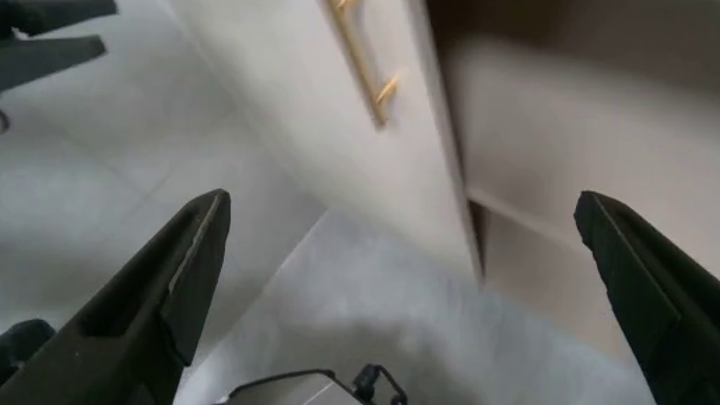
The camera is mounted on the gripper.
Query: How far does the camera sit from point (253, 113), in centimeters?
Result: Approximately 78.3 centimeters
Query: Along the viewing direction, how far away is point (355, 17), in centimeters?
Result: Approximately 36.6 centimeters
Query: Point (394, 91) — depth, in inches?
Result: Approximately 16.4 inches
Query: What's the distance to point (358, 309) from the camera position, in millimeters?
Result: Approximately 885 millimeters
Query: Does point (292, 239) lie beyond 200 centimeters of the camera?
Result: No
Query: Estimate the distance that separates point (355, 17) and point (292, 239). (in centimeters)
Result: Approximately 69.4 centimeters
